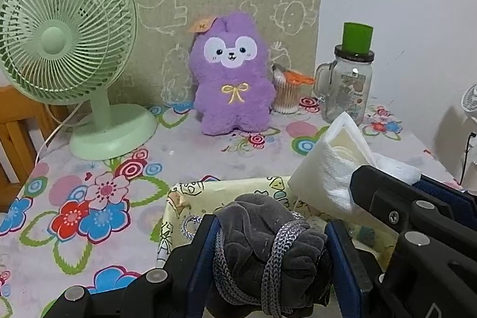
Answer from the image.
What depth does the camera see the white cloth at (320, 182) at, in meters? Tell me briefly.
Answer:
The depth of the white cloth at (320, 182) is 0.135 m.
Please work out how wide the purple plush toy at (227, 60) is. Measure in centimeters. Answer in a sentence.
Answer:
The breadth of the purple plush toy at (227, 60) is about 12.2 cm.
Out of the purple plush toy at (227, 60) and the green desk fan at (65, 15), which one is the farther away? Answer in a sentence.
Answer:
Of the purple plush toy at (227, 60) and the green desk fan at (65, 15), the one sitting further away is the purple plush toy.
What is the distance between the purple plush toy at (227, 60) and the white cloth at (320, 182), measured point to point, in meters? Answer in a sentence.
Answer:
The direct distance between the purple plush toy at (227, 60) and the white cloth at (320, 182) works out to 0.361 m.
